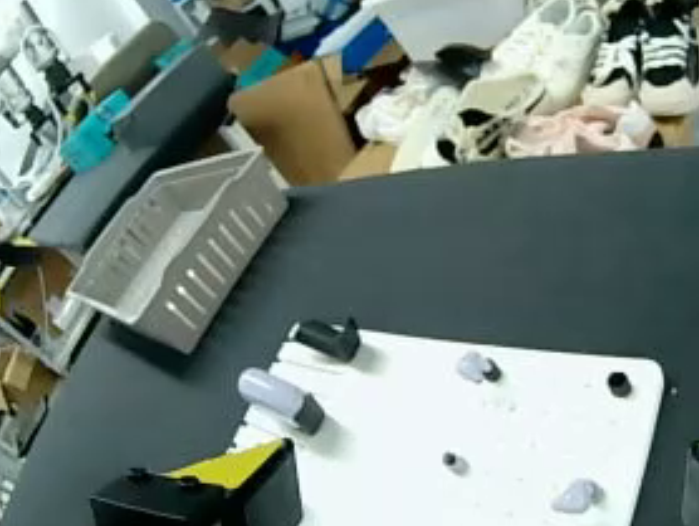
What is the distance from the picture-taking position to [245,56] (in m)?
3.354

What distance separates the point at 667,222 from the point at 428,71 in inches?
34.59

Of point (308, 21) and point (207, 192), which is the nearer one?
point (207, 192)

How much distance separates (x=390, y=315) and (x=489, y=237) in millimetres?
97

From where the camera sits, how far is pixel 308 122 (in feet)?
5.595

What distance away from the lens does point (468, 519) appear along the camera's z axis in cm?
25.4

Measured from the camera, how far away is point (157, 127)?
4.700 ft

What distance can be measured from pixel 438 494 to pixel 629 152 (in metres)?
0.291

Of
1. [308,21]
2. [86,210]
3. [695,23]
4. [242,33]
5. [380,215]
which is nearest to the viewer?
[380,215]

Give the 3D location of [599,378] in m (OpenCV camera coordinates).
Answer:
(0.133, 0.065, 0.260)

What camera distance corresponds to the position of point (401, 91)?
1125mm

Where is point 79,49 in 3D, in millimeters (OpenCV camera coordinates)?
(-2635, -1881, 4207)

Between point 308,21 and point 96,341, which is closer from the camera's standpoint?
point 96,341

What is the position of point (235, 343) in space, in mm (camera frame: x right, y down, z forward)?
(-115, 77, 511)

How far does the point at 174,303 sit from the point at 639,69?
2.505 ft

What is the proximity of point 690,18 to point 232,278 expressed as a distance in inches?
32.24

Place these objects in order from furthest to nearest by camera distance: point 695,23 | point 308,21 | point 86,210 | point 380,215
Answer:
point 308,21 > point 86,210 > point 695,23 > point 380,215

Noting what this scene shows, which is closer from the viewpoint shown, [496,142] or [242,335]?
[242,335]

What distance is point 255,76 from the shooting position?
3124 millimetres

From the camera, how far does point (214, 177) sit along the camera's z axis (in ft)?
2.311

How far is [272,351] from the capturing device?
46.5 centimetres

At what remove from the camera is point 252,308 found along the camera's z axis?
53.4 cm

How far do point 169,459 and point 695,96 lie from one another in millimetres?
852
